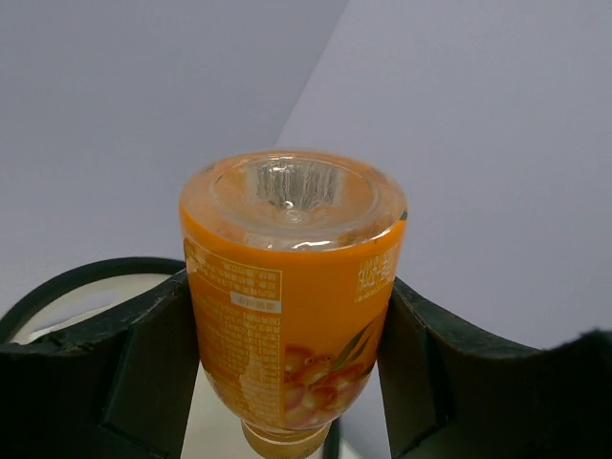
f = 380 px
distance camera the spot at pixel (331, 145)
538 millimeters
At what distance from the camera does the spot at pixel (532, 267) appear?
431 millimeters
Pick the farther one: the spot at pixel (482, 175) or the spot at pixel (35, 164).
the spot at pixel (482, 175)
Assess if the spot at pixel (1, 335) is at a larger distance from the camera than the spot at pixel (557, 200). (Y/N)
N
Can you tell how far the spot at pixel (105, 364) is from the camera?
71 millimeters
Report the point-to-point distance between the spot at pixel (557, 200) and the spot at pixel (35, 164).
522 millimeters
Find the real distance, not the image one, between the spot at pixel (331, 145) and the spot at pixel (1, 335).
442 millimeters
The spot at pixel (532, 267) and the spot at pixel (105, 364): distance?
469 millimeters
